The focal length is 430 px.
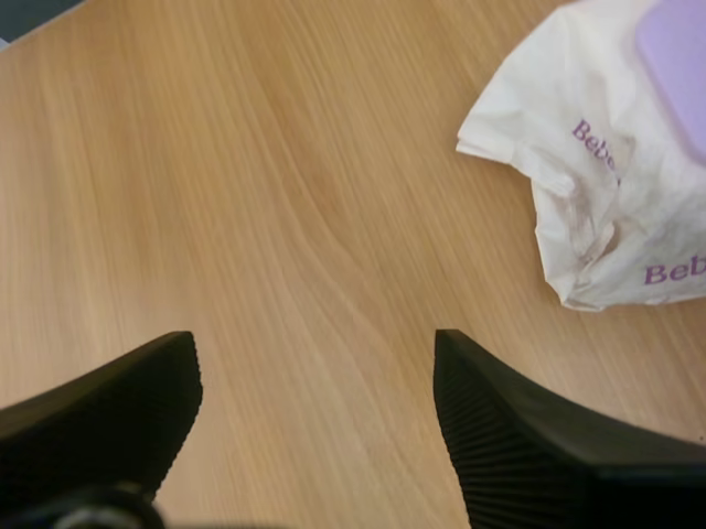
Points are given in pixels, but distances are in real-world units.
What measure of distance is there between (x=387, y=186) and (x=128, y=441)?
18.1cm

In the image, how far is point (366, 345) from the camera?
8.93 inches

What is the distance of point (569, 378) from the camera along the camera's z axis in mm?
200

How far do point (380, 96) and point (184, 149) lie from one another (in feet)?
0.427

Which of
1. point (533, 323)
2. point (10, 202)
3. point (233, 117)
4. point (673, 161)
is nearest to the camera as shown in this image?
point (673, 161)

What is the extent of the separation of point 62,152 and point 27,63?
89mm

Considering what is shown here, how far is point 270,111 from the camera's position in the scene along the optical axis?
0.263 m

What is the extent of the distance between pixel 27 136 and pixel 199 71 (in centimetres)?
14.7

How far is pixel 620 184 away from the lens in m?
0.156

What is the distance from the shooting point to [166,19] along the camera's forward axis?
0.975ft

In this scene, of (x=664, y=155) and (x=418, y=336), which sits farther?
(x=418, y=336)

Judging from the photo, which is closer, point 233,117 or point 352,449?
point 352,449

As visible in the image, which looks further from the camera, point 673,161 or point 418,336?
point 418,336

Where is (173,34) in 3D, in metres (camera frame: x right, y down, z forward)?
(-0.129, -0.158, 0.293)

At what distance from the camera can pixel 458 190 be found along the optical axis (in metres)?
0.227

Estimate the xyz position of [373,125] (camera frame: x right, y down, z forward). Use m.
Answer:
(0.007, -0.079, 0.245)

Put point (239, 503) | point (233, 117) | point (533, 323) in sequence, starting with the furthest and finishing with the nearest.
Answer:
point (233, 117)
point (239, 503)
point (533, 323)

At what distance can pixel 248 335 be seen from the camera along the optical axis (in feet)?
0.803

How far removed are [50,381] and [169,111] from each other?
0.634 ft

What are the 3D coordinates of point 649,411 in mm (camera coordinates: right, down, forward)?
(129, 67, 190)

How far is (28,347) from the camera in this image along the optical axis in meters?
0.284

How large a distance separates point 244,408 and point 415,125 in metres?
0.185

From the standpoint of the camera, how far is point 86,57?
311mm
